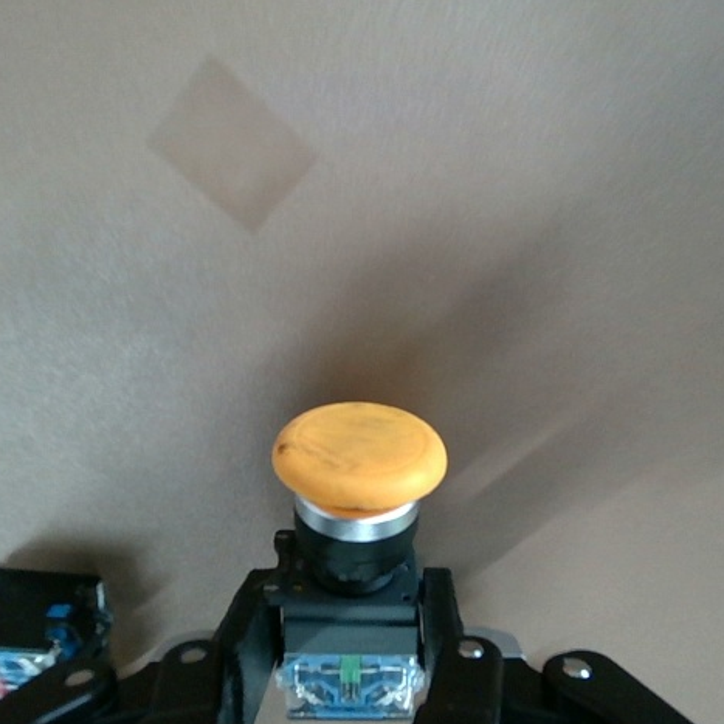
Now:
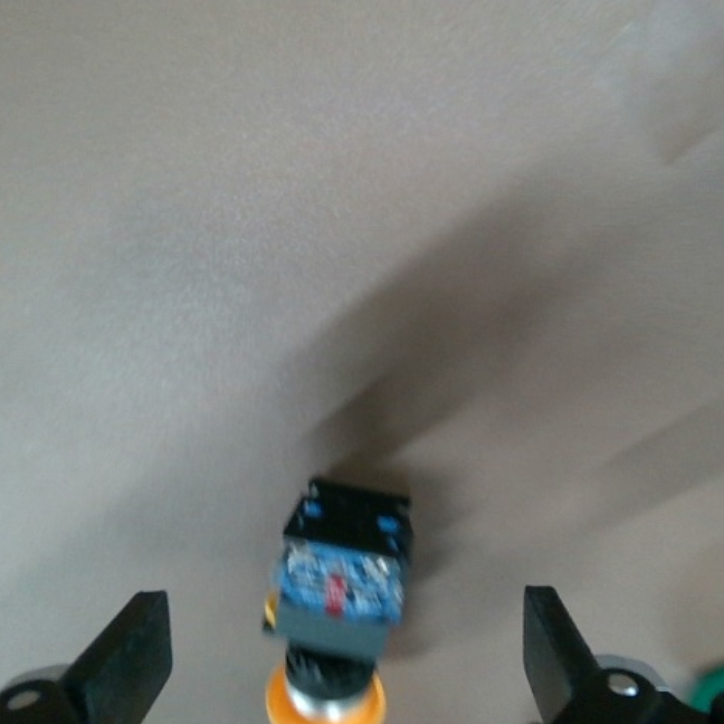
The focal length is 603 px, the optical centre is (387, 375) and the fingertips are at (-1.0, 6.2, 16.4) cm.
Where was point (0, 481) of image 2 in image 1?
out of view
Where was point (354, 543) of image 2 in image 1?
[9, 641]
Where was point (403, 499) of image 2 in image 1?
[90, 578]
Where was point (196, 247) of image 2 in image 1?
out of view
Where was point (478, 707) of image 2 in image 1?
out of view
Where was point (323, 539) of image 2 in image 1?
out of view
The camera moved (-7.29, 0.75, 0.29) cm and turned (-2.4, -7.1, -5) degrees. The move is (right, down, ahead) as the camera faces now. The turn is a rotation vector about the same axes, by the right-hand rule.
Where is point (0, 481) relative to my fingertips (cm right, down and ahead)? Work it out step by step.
Match in image 1: out of view, so can't triangulate
Estimated depth ≈ 20.4 cm
Right of the camera ≈ -13.3 cm
Down from the camera ≈ 3.6 cm
Offset = (right, down, depth) − fingertips = (-13.3, 3.6, 20.4) − (-1.0, 6.2, 16.4) = (-12.3, -2.6, 4.0) cm
Between the fingers? no
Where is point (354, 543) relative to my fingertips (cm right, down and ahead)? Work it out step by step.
Match in image 1: (9, 641)
Lens distortion: small
With the camera's turn undone = (9, 641) rotated by (2.4, 7.1, 5) degrees = (92, 567)
Shift in x = 92 − 354 = -262 px
Pixels from centre = 92 − 387 = -295 px
Depth = (focal length × move right − pixels from centre × move ahead) / shift = (603 × (-7.29) − (-295) × 0.29) / (-262) = (-4395.87 − (-85.55)) / (-262) = -4310.32 / (-262) = 16.5 cm
Right of the camera = (x − centre x) × depth / focal length = (354 − 387) × 16.5 / 603 = -0.9 cm
Down from the camera = (y − centre y) × depth / focal length = (543 − 375) × 16.5 / 603 = 4.6 cm
Offset = (right, down, depth) − fingertips = (-0.9, 4.6, 16.5) − (-1.0, 6.2, 16.4) = (0.1, -1.6, 0.1) cm
Between the fingers? maybe
